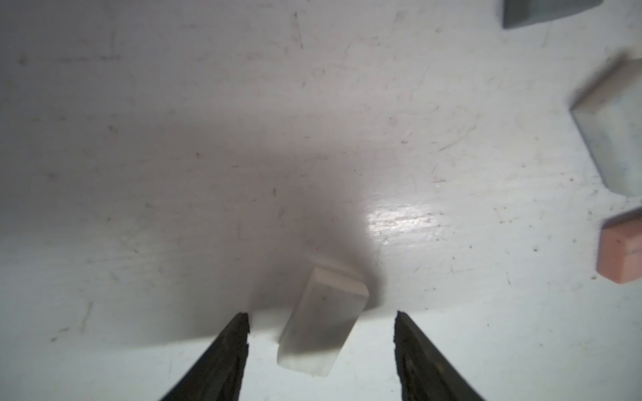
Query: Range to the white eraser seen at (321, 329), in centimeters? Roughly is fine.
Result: 10 cm
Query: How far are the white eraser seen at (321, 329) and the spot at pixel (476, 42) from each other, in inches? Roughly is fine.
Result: 5 in
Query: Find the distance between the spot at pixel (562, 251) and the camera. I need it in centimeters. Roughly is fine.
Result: 10 cm
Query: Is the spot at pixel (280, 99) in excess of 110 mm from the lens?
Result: No
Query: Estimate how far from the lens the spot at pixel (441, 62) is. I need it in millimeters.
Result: 75 mm
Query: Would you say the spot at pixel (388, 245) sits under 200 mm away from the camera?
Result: Yes
